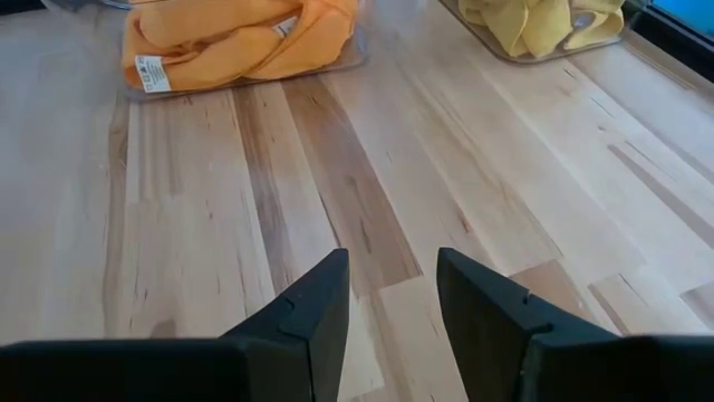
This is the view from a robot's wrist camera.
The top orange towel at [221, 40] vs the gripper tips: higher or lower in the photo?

higher

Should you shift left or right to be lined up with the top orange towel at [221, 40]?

left

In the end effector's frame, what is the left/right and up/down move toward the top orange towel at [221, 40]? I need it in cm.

13.0 cm to the left, 7.6 cm up

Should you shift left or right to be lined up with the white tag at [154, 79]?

left

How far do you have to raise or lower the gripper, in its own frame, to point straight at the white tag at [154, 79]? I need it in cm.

4.6 cm up

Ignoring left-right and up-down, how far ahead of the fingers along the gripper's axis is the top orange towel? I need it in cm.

approximately 23.0 cm

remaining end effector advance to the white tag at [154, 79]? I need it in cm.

approximately 22.7 cm

